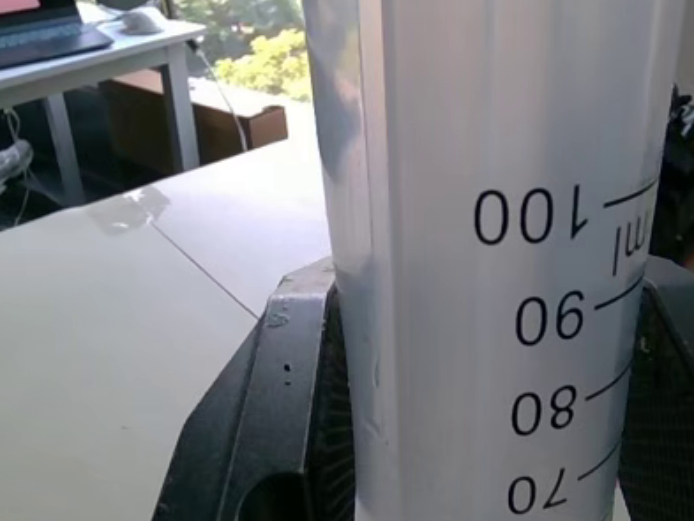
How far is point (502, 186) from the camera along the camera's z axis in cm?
6.1

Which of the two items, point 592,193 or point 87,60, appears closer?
point 592,193

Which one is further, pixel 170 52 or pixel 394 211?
pixel 170 52

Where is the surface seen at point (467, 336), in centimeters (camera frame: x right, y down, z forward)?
(1.2, 0.7, 6.7)

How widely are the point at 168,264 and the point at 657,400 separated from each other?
0.472 metres

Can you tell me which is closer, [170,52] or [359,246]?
[359,246]

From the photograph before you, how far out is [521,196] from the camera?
0.061 m

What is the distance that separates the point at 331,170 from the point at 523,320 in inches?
0.94

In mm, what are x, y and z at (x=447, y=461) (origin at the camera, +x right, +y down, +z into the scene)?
(11, 22, 75)

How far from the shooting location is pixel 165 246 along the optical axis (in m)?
0.541

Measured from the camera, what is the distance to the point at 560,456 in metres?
0.075

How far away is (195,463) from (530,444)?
0.034 meters

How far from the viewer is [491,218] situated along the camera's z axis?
0.062m

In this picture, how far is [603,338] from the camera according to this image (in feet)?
0.229

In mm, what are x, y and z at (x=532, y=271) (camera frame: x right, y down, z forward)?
(17, 1, 64)

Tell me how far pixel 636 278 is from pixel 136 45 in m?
1.220

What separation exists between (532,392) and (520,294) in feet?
0.038

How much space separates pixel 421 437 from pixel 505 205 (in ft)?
0.091

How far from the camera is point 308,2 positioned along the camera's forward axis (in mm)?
65

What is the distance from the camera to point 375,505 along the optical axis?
85 mm

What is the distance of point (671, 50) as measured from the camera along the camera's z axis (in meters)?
0.064
